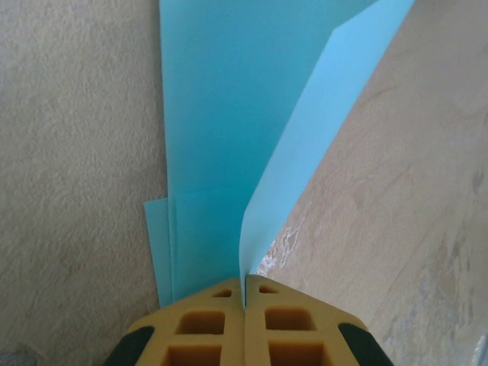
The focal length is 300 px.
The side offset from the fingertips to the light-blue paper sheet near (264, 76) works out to 7 millimetres to the right.
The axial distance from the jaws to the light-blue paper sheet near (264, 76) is 35 millimetres.
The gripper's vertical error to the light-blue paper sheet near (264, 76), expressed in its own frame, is 60 millimetres up.
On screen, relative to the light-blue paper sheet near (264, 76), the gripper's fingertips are lower.
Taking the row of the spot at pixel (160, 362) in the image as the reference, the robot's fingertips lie above it.
